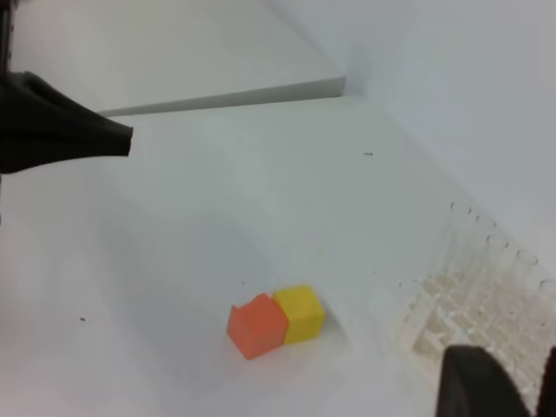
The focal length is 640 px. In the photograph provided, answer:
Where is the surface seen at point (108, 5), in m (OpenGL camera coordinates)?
(-0.269, 0.322, -1.026)

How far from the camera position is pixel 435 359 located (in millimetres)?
580

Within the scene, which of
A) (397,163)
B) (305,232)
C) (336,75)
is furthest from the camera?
(336,75)

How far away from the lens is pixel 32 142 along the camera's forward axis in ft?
1.263

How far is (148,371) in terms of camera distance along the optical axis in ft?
1.738

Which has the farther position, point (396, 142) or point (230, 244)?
point (396, 142)

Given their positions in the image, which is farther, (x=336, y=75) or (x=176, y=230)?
(x=336, y=75)

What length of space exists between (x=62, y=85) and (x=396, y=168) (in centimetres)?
45.3

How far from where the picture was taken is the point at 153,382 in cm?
52.2

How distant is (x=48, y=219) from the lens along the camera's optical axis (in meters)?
0.642

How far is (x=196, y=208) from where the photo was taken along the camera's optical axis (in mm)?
701

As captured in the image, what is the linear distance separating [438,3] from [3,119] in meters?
0.627

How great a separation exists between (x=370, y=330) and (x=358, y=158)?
0.303 meters

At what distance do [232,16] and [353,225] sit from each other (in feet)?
1.690

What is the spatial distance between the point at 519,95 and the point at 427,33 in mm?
181

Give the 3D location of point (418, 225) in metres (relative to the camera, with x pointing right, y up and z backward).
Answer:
(0.167, -0.020, -0.767)

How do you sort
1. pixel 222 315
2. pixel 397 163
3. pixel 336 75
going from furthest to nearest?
pixel 336 75
pixel 397 163
pixel 222 315

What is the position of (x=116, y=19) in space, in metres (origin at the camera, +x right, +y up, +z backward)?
(-0.251, 0.293, -0.999)

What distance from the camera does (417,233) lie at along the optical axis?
75.7 centimetres

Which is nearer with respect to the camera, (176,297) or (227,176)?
(176,297)

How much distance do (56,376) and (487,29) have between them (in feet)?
1.984

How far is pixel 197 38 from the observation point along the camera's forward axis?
100.8 cm

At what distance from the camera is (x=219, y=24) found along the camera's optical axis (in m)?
1.056
